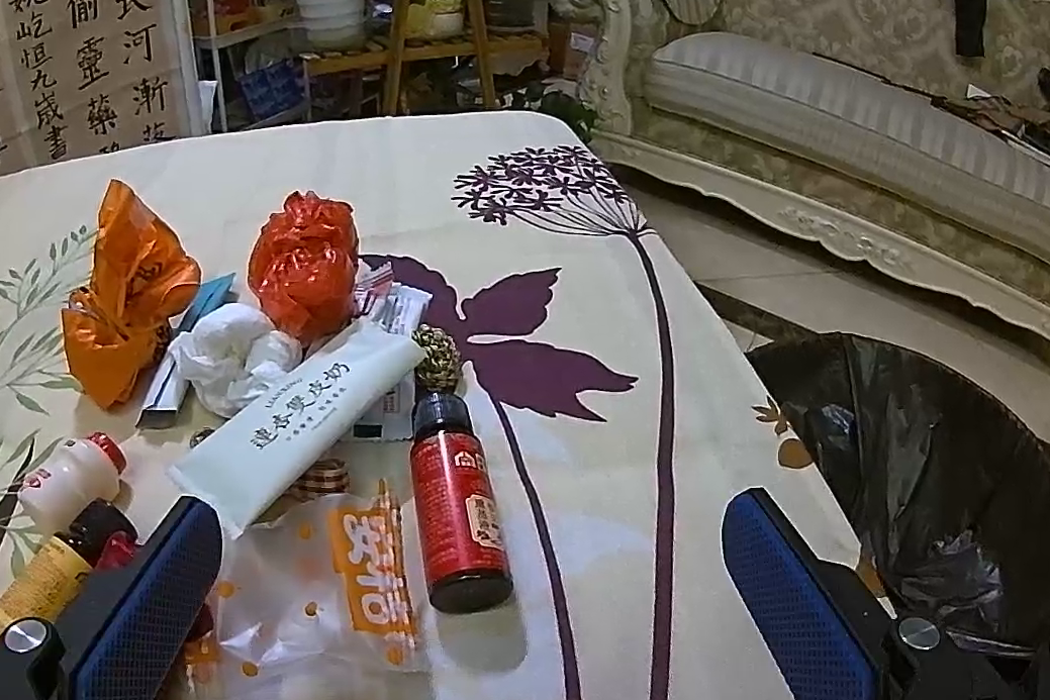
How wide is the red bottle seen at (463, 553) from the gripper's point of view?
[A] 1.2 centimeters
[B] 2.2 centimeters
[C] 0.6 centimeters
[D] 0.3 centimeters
B
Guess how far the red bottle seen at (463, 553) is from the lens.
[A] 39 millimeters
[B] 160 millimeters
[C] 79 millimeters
B
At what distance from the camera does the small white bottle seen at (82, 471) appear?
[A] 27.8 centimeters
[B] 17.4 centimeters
B
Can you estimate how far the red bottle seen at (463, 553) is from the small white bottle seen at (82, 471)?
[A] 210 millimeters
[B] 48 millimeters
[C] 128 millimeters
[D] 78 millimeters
C
